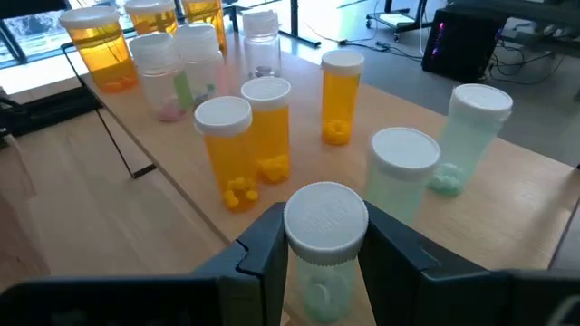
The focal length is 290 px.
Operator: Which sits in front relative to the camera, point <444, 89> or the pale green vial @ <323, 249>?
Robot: The pale green vial @ <323, 249>.
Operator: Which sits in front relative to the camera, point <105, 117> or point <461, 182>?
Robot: Point <461, 182>.
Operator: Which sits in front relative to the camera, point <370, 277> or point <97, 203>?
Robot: Point <370, 277>.
